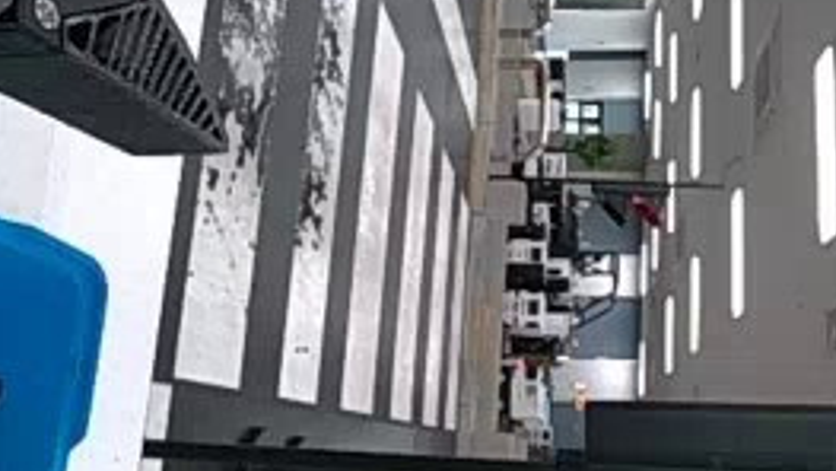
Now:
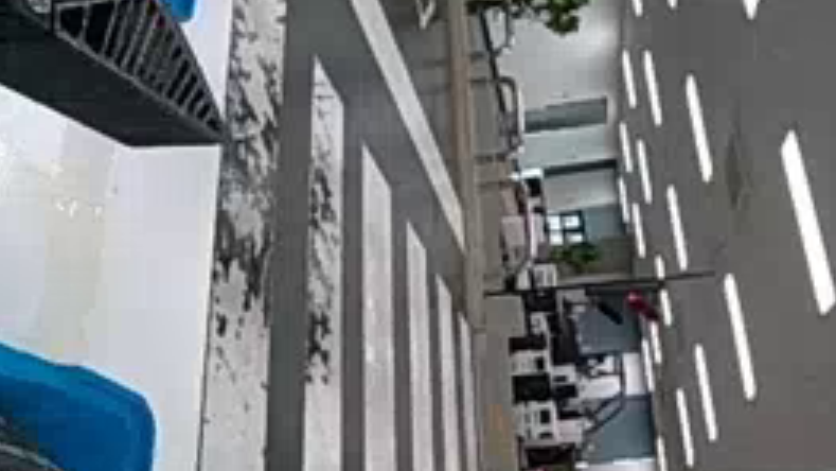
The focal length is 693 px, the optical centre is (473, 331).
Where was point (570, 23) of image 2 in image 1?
out of view
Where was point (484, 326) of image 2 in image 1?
[485, 209]
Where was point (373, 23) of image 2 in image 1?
out of view
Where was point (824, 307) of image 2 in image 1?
[825, 237]
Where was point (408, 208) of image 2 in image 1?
[421, 77]
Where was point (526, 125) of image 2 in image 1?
[557, 0]
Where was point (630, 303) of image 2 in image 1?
[635, 206]
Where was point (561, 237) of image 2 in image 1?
[577, 126]
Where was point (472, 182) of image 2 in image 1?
[492, 57]
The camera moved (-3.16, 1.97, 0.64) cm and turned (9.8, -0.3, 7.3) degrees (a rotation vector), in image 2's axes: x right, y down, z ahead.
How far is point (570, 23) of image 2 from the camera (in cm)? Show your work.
Match in image 1: out of view, so can't triangulate
Depth by eye: about 832.5 cm
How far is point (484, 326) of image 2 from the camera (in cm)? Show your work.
Match in image 1: (485, 209)
Lens distortion: small
Corrected for the turn = (485, 209) rotated by (-9.8, 0.3, -7.3) degrees = (481, 328)
Shift in x = 481 - 484 = -3 px, too small to triangulate
Depth by eye: about 705.4 cm
